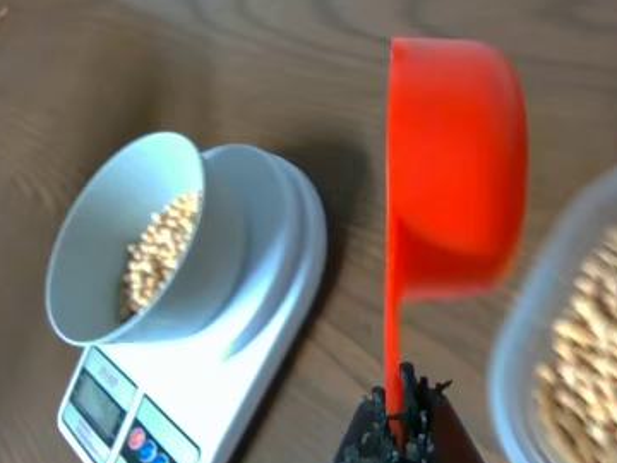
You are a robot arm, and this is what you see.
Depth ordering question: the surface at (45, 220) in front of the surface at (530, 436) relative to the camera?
No.

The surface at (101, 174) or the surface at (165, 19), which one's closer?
The surface at (101, 174).

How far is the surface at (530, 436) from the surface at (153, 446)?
0.233 m.

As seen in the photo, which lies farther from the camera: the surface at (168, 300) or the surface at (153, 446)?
The surface at (153, 446).

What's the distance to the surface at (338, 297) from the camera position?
0.310 m.

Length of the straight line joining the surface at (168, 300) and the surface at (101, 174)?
0.115 m.

